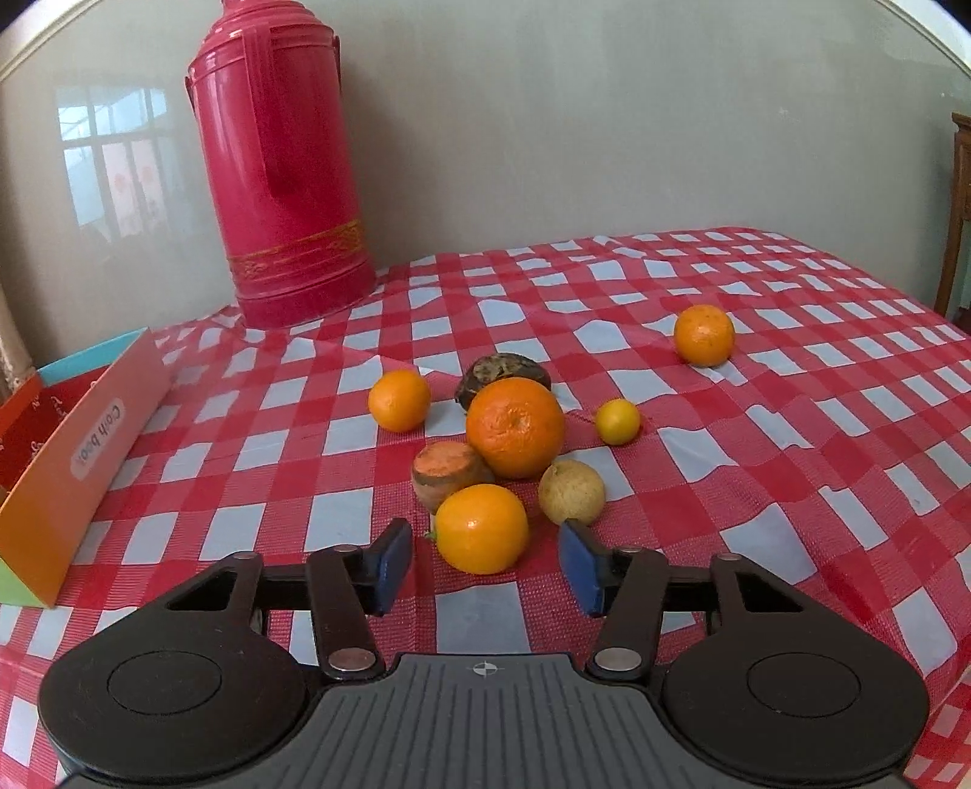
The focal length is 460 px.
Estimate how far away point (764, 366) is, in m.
0.241
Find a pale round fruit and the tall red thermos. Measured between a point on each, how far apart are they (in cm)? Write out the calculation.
Pale round fruit: pixel (571, 491), depth ~ 15.8 cm
Tall red thermos: pixel (282, 164), depth ~ 30.2 cm
Offset across the image ~ 30.6 cm
Depth offset = 30.2 - 15.8 = 14.4 cm
Total distance = sqrt(offset across the image**2 + depth offset**2) = sqrt(30.6**2 + 14.4**2) = 33.8 cm
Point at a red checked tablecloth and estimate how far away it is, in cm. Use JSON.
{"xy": [789, 437], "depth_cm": 19.0}
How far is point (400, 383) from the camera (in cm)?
22.2
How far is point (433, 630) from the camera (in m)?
0.141
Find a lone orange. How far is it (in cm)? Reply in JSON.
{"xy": [704, 335], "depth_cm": 23.9}
